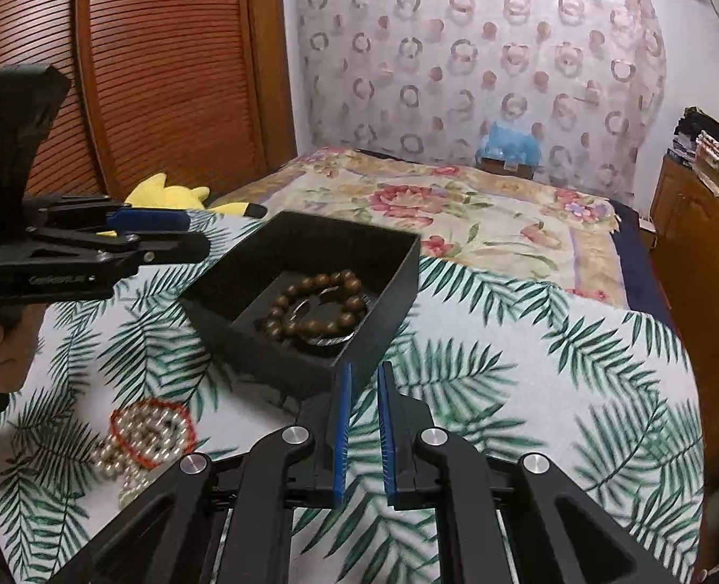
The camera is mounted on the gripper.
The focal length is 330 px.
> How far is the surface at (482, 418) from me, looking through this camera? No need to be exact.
18 cm
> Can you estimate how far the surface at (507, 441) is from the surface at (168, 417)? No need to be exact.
21 cm
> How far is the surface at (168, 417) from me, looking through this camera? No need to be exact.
18 cm
